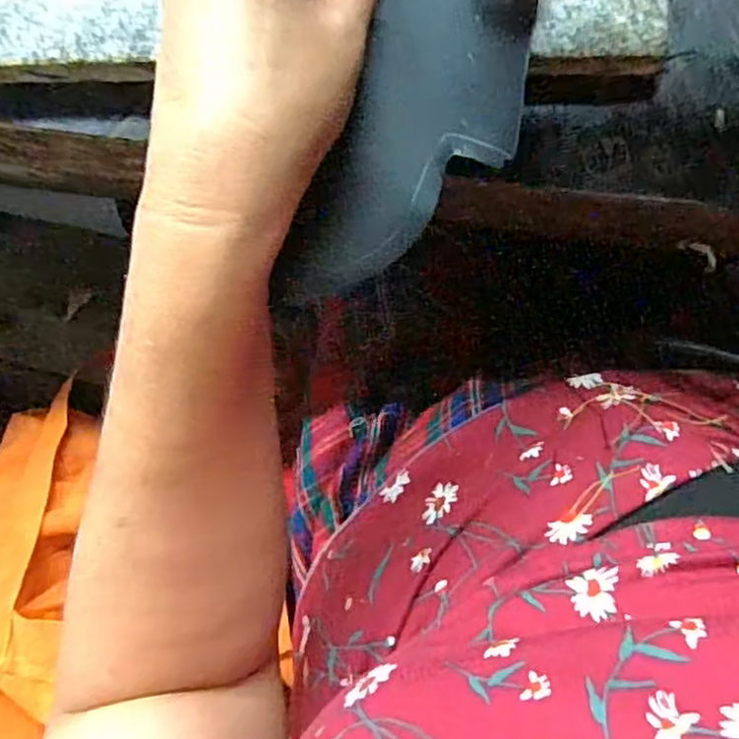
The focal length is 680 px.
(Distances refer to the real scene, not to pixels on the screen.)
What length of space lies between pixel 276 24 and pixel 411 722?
21.5 cm

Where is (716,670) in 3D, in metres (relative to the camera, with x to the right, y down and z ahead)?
(0.105, 0.090, 0.202)

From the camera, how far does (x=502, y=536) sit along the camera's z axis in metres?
0.30

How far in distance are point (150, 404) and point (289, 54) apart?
11.8 cm

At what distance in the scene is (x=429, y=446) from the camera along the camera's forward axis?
1.180 ft

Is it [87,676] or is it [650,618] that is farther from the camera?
[87,676]

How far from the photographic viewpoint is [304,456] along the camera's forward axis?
0.45 meters

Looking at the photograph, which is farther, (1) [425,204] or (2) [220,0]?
(1) [425,204]

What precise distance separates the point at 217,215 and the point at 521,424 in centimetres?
19.0

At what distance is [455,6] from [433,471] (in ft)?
0.70

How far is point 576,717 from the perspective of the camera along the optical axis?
205mm

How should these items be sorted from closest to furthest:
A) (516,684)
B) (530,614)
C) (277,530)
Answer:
(516,684) → (530,614) → (277,530)

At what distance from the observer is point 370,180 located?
0.25m

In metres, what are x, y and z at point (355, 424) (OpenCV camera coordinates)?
(-0.007, 0.034, 0.436)

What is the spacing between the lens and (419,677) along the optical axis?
9.32 inches

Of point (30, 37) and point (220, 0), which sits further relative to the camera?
point (30, 37)

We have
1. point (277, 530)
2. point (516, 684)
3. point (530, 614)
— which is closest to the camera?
point (516, 684)

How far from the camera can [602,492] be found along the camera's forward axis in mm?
290

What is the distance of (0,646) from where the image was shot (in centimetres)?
41.9

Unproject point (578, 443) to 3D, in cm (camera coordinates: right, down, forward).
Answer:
(9.7, 3.3, 30.8)

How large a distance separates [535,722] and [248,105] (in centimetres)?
19.9

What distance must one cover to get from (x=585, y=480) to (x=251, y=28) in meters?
0.22

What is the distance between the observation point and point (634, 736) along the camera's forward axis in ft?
0.64
